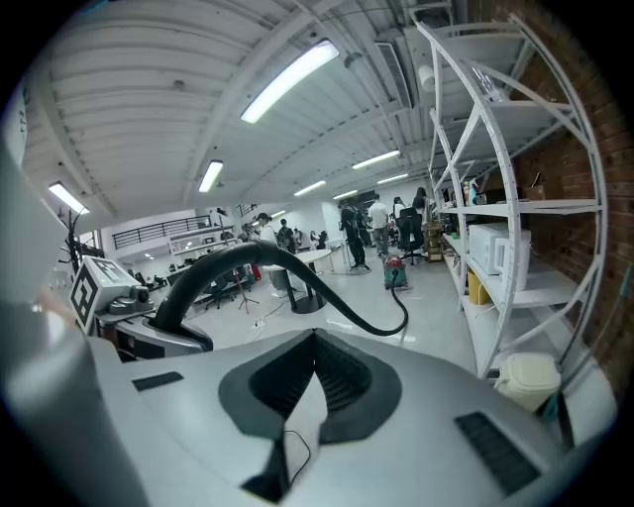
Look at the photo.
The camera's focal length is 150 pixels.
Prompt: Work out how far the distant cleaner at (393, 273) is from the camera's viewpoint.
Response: 1.98 m.

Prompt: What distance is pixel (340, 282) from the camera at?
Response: 2.85 m.

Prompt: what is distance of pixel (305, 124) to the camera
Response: 2.02 m.

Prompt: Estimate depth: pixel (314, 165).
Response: 3.79 m.

